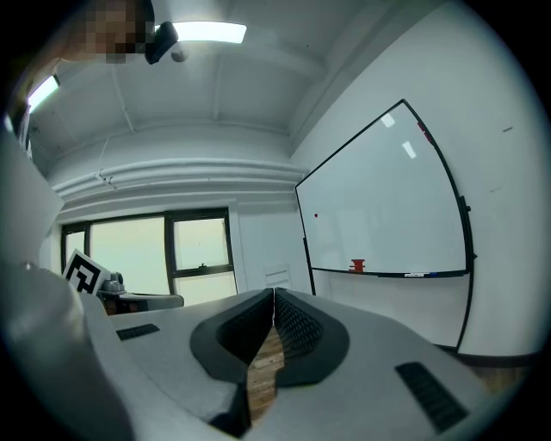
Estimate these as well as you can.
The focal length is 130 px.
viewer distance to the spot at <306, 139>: 167 centimetres
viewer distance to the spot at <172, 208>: 150 centimetres
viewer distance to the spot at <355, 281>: 109 centimetres
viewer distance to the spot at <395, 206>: 55 centimetres
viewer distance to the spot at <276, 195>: 202 centimetres
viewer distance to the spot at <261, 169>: 152 centimetres
